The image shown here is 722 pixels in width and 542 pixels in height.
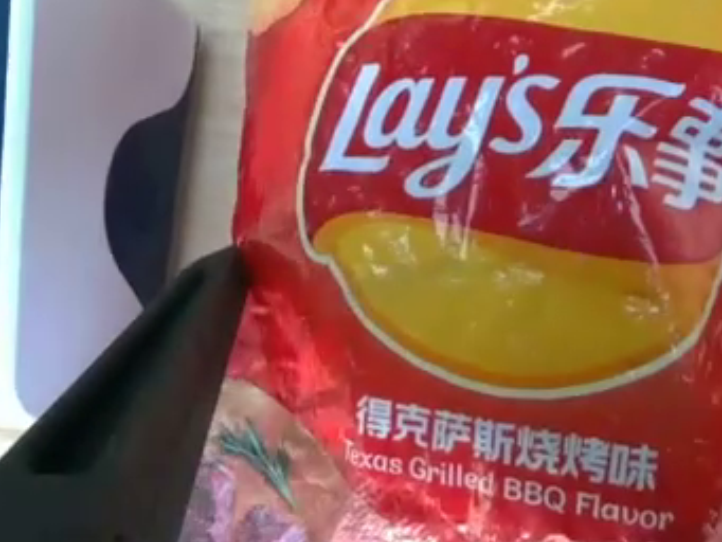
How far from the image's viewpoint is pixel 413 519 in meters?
0.109

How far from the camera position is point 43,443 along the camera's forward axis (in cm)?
8.4

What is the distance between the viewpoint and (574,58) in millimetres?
100

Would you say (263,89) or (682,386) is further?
(263,89)

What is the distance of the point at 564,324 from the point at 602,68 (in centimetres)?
3.8

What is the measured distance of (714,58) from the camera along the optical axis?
9.8 centimetres

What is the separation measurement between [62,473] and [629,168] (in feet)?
0.272

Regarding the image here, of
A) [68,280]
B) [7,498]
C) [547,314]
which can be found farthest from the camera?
[68,280]

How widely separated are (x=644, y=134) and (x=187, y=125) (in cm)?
13.9

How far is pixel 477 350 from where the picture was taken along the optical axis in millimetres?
103

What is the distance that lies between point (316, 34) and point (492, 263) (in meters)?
0.049

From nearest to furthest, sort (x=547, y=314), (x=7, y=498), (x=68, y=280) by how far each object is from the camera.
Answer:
(x=7, y=498) → (x=547, y=314) → (x=68, y=280)

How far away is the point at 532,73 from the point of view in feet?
0.332

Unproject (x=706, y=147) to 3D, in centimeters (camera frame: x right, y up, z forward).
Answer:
(5.1, 1.8, 9.7)

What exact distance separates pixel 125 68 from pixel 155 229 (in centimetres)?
3.8

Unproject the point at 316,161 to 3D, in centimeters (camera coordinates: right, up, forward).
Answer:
(-0.6, 1.7, 11.4)

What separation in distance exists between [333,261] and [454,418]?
1.21 inches

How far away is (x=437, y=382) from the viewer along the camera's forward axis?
10.6 cm

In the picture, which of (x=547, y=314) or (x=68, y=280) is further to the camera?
(x=68, y=280)

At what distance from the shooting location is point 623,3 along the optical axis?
0.327 ft

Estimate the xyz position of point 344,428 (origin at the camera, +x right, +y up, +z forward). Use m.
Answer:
(-0.002, -0.026, 0.113)

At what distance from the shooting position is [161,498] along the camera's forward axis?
0.298ft

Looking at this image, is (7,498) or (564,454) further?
(564,454)
